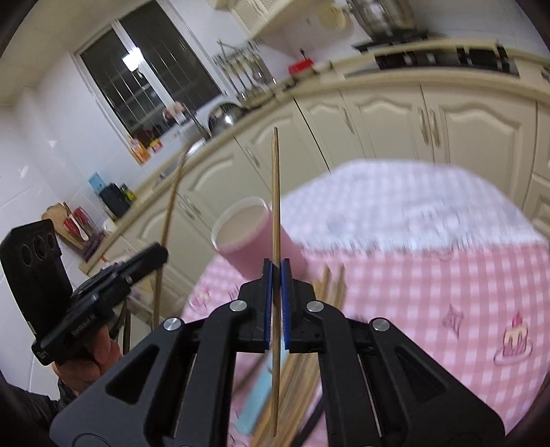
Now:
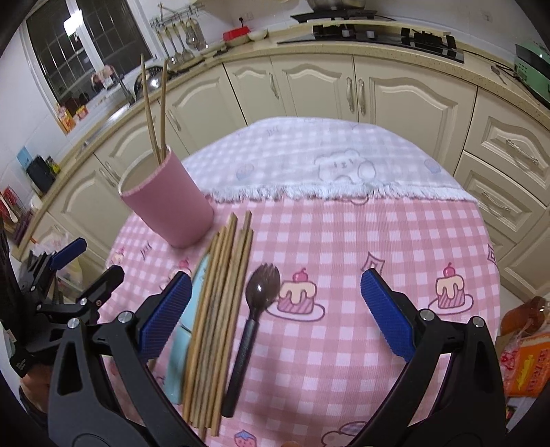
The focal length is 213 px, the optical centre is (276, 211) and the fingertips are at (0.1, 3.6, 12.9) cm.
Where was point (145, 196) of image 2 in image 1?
[243, 253]
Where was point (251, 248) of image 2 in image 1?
[343, 302]
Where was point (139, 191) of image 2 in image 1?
[238, 250]
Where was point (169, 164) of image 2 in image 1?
[267, 223]
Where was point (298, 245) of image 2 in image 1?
[388, 300]
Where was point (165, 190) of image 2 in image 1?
[260, 245]
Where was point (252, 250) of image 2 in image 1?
[345, 304]
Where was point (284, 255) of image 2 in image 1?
[374, 309]
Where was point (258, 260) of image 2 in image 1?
[350, 314]
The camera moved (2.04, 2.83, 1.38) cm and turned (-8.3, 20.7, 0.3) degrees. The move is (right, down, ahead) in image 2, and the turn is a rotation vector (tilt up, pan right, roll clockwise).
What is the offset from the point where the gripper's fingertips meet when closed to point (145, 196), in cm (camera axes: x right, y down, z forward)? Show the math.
Match in image 1: (243, 253)
Lens distortion: too large to triangulate
Depth by eye ≈ 18.5 cm
Right of the camera ≈ -13.3 cm
Down from the camera ≈ -1.5 cm
Offset = (right, down, depth) − fingertips = (-13.3, -1.5, 18.5) − (0.1, 3.6, 12.9) = (-13.4, -5.1, 5.6) cm
Between the fingers? no
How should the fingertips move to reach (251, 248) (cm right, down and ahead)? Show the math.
Match in image 1: (343, 302)
Lens distortion: too large to triangulate
Depth by eye ≈ 23.3 cm
Right of the camera ≈ -2.9 cm
Down from the camera ≈ 4.0 cm
Offset = (right, down, depth) − fingertips = (-2.9, 4.0, 23.3) − (0.1, 3.6, 12.9) = (-3.0, 0.4, 10.4) cm
Between the fingers? no
